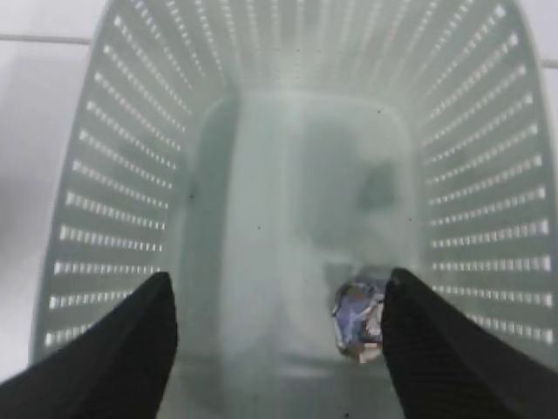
What's the distance to the paper wad located at x=360, y=320 from the camera position?
=> Approx. 196 millimeters
Check: the spot at pixel x=427, y=298 nearer than 50 millimeters to camera?
=> Nope
What distance is the spot at pixel x=208, y=217 from the camera at?
=> Approx. 223 millimeters
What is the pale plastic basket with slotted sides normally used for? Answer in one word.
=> Storage
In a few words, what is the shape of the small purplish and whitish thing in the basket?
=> An irregular, crumpled lump
Checking: how far is the spot at pixel x=177, y=278 from my camera right now?
=> Approx. 216 millimeters
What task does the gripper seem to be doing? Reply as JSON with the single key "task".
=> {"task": "picking up or dropping off a small item in a basket"}
